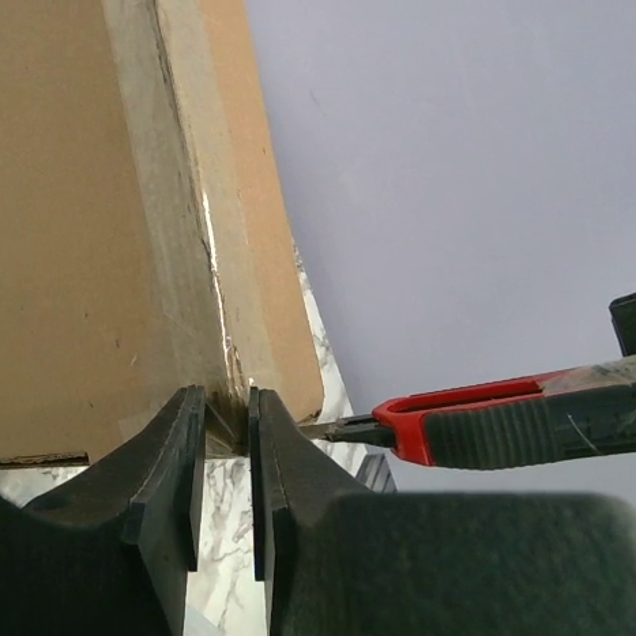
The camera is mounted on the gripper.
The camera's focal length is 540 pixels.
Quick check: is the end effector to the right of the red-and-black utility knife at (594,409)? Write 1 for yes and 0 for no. 0
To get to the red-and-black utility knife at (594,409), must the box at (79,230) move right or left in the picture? right
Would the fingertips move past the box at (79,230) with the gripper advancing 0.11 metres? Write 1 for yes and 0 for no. 1
